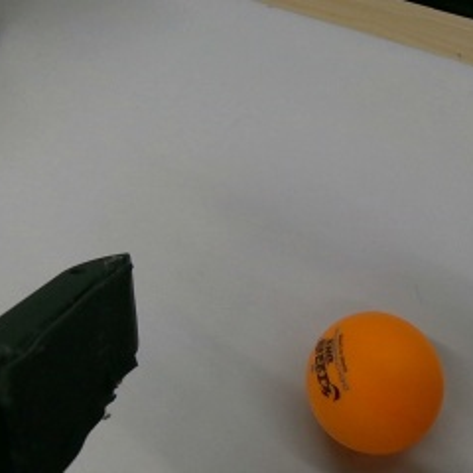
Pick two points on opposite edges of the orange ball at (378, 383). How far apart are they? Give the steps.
Real span ≈ 3.9 cm
Edges: (306, 383), (444, 383)
Span in pixels = 444 − 306 = 138 px
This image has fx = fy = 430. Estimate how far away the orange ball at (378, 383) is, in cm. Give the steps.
Distance = focal length × real span / span in pixels = 430 × 3.9 / 138 = 12.2 cm
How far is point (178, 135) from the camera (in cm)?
21.7
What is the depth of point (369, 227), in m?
0.183
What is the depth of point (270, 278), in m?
0.169
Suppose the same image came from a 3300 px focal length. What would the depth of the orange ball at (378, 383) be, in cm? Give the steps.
Distance = focal length × real span / span in pixels = 3300 × 3.9 / 138 = 93.3 cm
